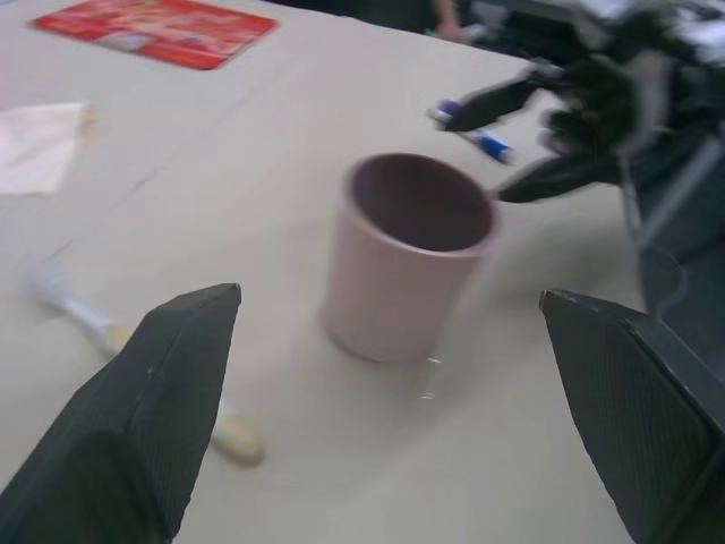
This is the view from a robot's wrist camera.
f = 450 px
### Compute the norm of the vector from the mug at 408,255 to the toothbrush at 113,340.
6.4in

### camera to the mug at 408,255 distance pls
7.5in

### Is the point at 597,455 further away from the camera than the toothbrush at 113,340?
nope

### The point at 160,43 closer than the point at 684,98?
nope

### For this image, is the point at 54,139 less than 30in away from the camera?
yep

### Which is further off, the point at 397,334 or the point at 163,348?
the point at 397,334

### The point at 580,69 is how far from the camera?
10.0in

